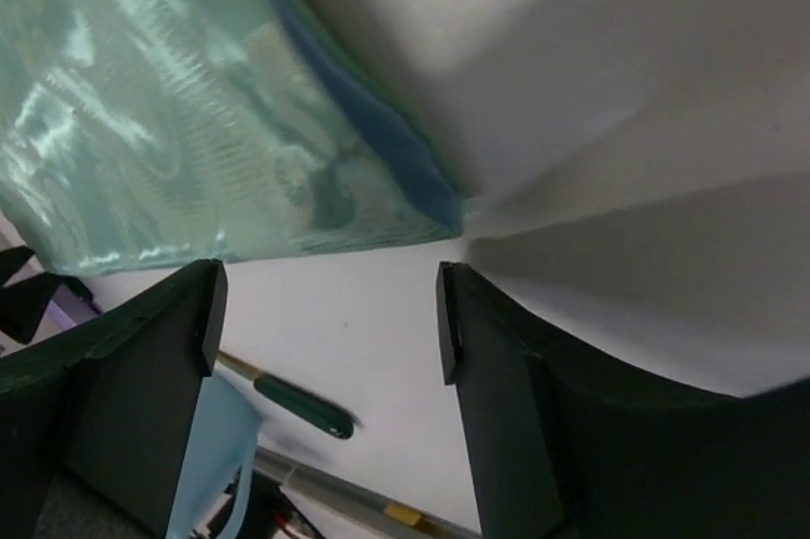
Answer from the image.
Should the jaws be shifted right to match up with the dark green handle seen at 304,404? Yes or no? no
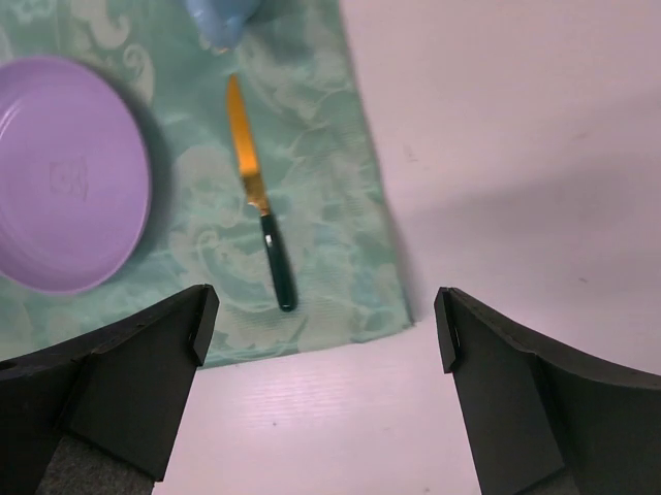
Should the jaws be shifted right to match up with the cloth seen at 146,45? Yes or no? no
